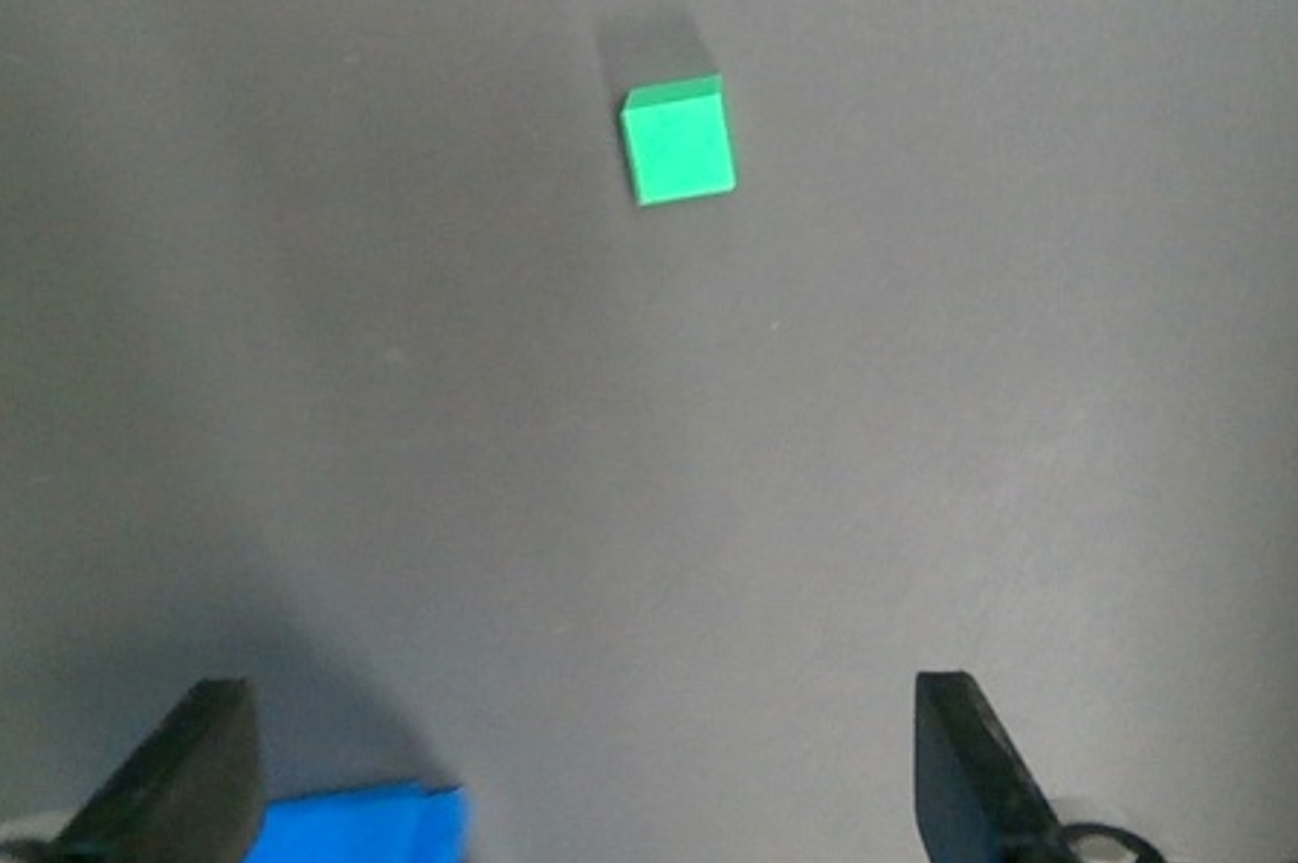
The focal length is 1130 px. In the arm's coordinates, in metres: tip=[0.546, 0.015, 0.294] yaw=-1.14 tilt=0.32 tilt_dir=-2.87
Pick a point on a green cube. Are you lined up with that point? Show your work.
Green cube: at (673, 123)
Spot straight below the gripper: (668, 201)
Error right in the image ≈ 0.002 m
Error up in the image ≈ 0.029 m
Image right, in the arm's axes = (cos(yaw), sin(yaw)) = (cos(-1.14), sin(-1.14)) = (0.418, -0.909)
Image up, in the arm's axes = (-sin(yaw), cos(yaw)) = (0.909, 0.418)
Move = error right × image right + error up × image up = 0.002 × (0.418, -0.909) + 0.029 × (0.909, 0.418) = (0.027, 0.010) m
Goal = tip + move = (0.546, 0.015) + (0.027, 0.010) = (0.573, 0.025) m
Length of the move = √(0.027² + 0.010²) = 0.029 m
Lined up (within 0.02 m)? 0.029 ≥ 0.02, so no
